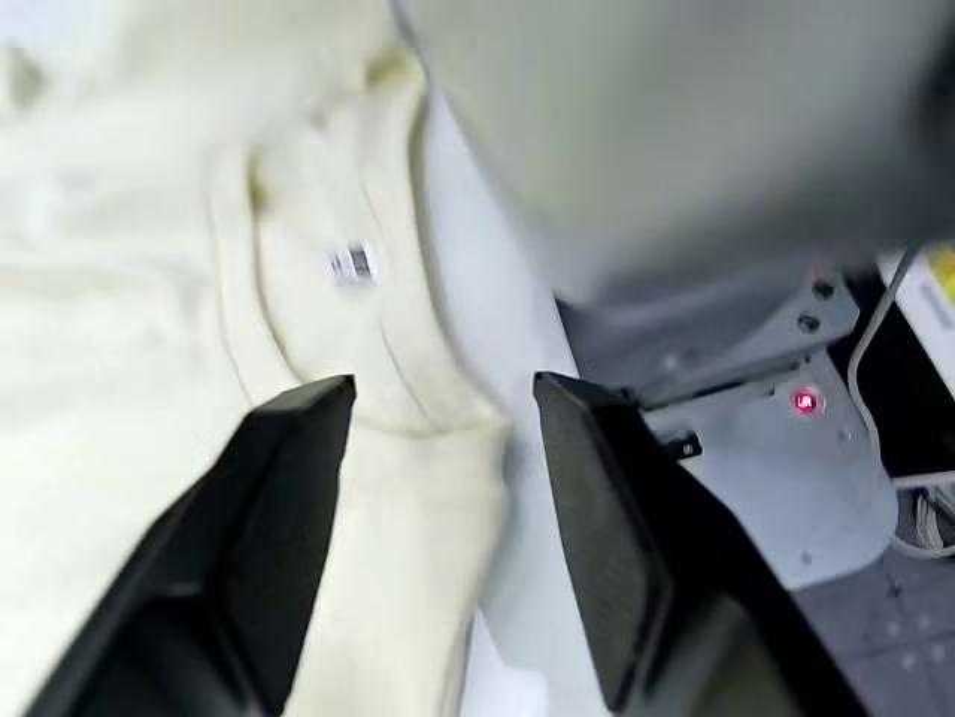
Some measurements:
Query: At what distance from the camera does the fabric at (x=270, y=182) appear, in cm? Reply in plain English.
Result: From where the picture was taken, the fabric at (x=270, y=182) is about 18.0 cm away.
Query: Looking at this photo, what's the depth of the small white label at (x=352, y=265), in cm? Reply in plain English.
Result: In camera coordinates, the small white label at (x=352, y=265) has a depth of 16.1 cm.
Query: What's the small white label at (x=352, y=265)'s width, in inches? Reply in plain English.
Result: The small white label at (x=352, y=265) has a width of 0.6 in.
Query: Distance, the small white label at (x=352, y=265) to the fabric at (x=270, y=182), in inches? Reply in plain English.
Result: A straight line from the small white label at (x=352, y=265) to the fabric at (x=270, y=182) would be 2.2 in long.
